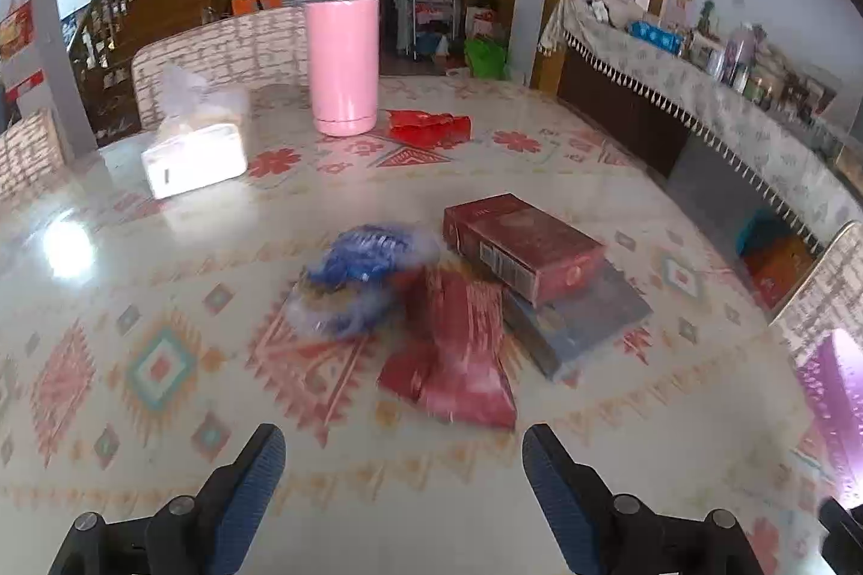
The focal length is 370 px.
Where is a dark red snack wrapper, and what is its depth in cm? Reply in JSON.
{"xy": [448, 370], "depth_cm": 15.0}
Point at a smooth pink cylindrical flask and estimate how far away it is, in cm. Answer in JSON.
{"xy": [355, 44], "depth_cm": 25.3}
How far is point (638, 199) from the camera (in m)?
0.298
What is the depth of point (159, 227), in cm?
25.3
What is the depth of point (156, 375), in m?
0.175
